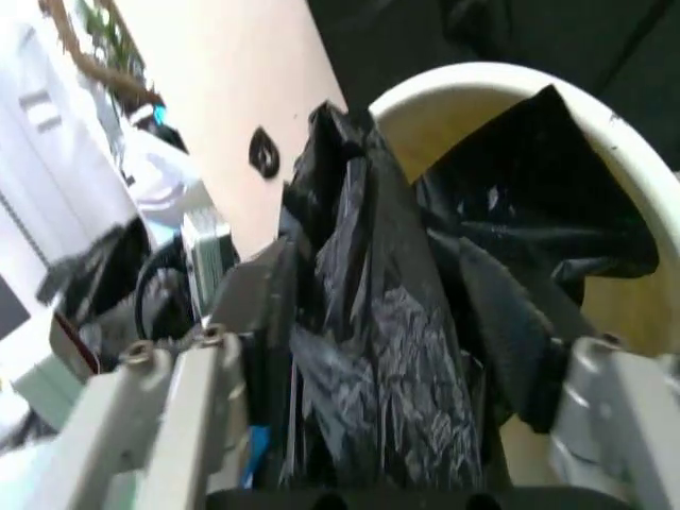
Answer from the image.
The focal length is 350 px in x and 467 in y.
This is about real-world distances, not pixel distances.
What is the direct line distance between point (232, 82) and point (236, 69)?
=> around 2.1 cm
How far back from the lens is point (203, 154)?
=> around 66.8 cm
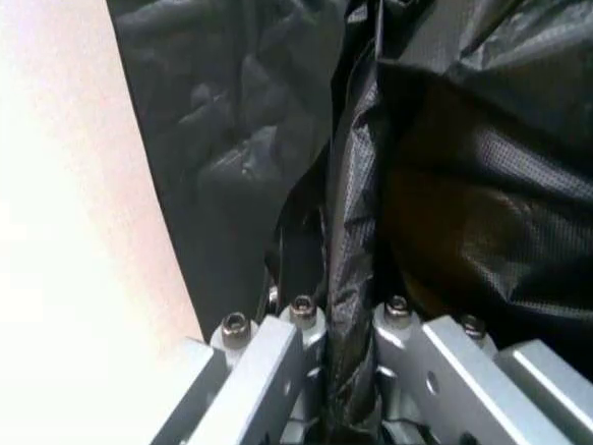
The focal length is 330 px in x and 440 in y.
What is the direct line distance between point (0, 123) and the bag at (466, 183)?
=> around 26.8 cm
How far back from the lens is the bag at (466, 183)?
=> around 9.7 cm
